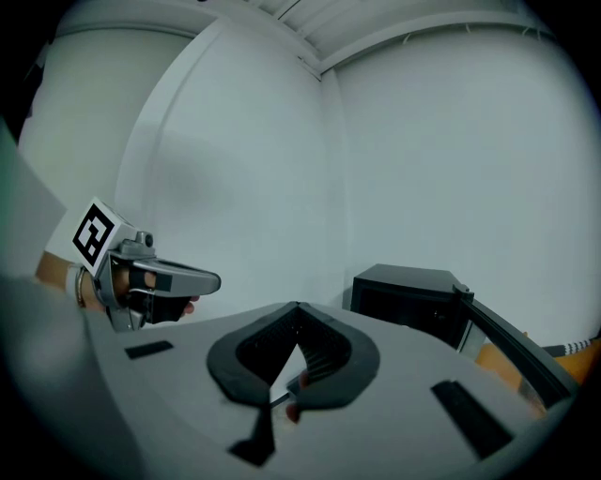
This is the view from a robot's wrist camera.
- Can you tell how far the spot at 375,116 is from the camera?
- Its depth is about 69.8 centimeters.
